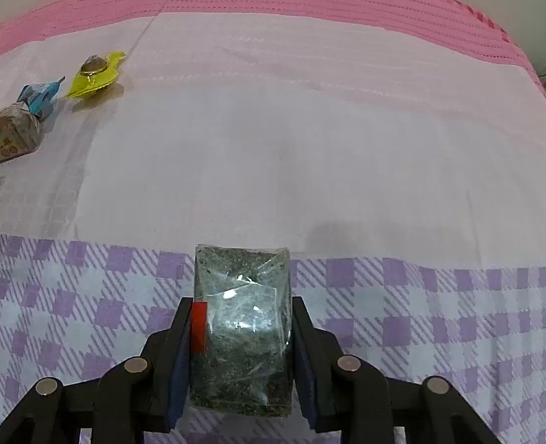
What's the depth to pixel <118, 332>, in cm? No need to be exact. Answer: Approximately 11 centimetres.
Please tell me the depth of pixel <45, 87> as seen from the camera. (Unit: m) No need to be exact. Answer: Approximately 0.15 metres.
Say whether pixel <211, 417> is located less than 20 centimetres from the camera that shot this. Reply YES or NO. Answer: YES.
